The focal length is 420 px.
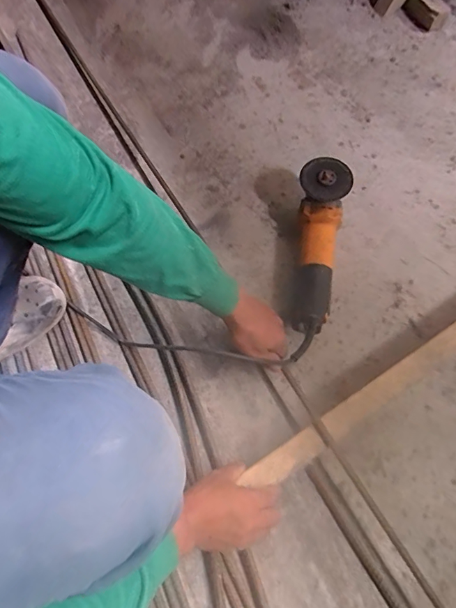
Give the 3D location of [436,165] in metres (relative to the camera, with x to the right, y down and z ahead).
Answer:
(0.403, -0.268, 0.821)

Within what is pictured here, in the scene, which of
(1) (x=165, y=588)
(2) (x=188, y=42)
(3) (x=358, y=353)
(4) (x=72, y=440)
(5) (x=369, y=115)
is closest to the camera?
(4) (x=72, y=440)

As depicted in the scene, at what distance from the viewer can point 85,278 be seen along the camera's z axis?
745 millimetres

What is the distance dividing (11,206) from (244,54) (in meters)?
0.803

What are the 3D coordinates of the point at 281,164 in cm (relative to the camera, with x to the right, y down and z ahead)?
(10.3, -27.0, 82.2)

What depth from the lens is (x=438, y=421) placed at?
62.6cm

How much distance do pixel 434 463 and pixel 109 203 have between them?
55.2 cm

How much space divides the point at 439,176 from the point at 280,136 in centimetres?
31.8

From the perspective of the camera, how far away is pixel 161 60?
0.957 metres

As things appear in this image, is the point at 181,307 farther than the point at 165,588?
Yes

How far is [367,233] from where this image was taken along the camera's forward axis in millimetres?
761

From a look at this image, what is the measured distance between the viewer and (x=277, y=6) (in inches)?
39.50

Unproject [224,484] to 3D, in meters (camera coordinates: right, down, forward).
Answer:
(-0.004, 0.223, 0.523)

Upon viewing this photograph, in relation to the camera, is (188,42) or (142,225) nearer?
(142,225)

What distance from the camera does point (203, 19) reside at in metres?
1.021

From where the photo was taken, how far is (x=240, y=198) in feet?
2.639

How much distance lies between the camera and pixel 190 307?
0.720m

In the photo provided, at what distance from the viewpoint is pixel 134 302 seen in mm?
719

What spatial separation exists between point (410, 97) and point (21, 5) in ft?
3.159

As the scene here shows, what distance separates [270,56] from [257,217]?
17.27 inches

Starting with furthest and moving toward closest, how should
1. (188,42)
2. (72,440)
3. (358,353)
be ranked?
(188,42)
(358,353)
(72,440)

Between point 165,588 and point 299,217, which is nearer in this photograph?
point 165,588

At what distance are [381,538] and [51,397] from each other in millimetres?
496
